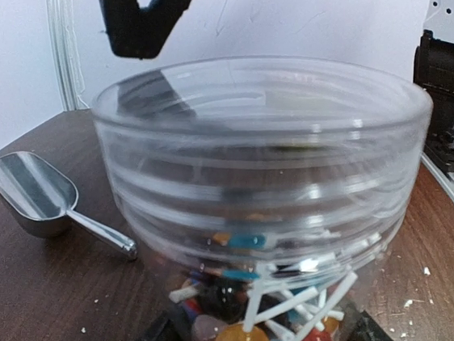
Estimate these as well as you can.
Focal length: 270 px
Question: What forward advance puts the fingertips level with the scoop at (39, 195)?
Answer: around 9.7 cm

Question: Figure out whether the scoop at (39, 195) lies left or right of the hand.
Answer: left

